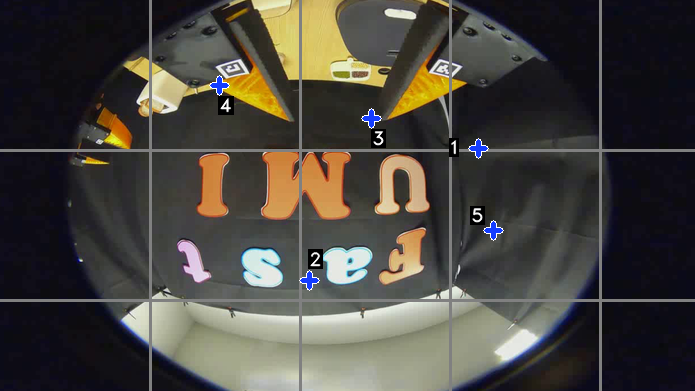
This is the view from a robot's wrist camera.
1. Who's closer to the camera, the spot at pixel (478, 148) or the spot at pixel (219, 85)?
The spot at pixel (219, 85).
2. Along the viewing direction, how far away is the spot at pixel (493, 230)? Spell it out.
Seventy-five centimetres.
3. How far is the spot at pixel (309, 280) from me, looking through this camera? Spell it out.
Seventy-six centimetres.
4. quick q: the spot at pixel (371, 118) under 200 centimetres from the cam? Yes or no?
Yes.
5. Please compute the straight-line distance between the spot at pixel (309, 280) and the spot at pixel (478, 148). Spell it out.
One hundred seventeen centimetres.
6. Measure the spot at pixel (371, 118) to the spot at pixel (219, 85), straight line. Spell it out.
Eighty-two centimetres.
